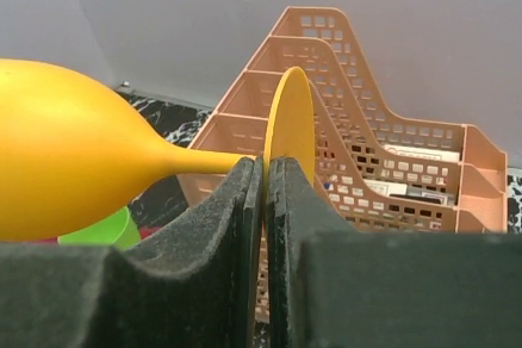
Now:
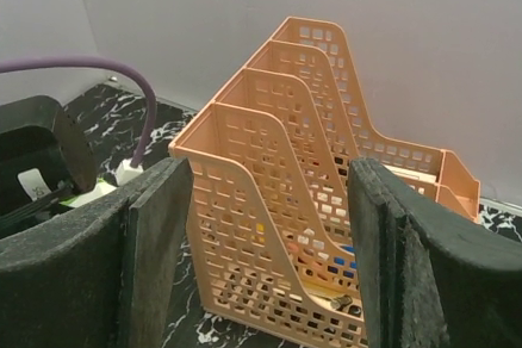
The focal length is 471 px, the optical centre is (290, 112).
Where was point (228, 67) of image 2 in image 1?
[235, 61]
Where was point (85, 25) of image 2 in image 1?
[89, 35]
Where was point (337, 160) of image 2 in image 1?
[355, 148]
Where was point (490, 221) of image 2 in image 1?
[521, 192]
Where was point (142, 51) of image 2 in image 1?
[148, 55]
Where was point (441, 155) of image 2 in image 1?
[462, 130]
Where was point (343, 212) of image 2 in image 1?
[366, 202]
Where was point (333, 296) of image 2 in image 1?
hidden
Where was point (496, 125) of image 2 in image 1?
[517, 93]
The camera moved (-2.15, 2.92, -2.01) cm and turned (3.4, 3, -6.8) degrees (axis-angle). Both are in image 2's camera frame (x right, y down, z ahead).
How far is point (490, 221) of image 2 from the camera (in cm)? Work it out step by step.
Match in image 1: (521, 192)
Lens distortion: small
Without the rotation = (521, 192) rotated by (-3.4, -3, 6.8) degrees = (482, 244)
Shift in y = 244 - 221 = 23 px
Pixels from centre = 244 - 112 = 132 px
Depth = (focal length × move down - pixels from centre × move ahead) / shift = (471 × 2.92 - 132 × (-2.01)) / 23 = (1375.32 - (-265.32)) / 23 = 1640.64 / 23 = 71.3 cm
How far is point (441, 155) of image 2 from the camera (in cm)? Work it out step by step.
Match in image 1: (462, 130)
Lens distortion: small
Without the rotation = (462, 130) rotated by (-3.4, -3, 6.8) degrees = (430, 176)
Shift in y = 176 - 155 = 21 px
Pixels from centre = 176 - 112 = 64 px
Depth = (focal length × move down - pixels from centre × move ahead) / shift = (471 × 2.92 - 64 × (-2.01)) / 21 = (1375.32 - (-128.64)) / 21 = 1503.96 / 21 = 71.6 cm
